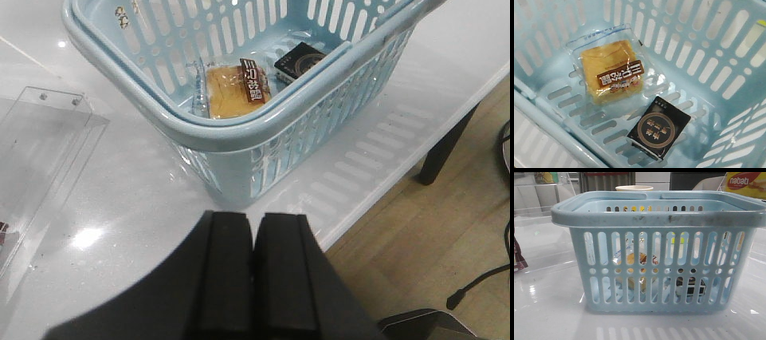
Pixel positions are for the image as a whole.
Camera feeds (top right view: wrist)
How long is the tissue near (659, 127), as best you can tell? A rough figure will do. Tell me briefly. 74 mm, roughly.
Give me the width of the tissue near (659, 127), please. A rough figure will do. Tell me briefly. Best guess: 53 mm.
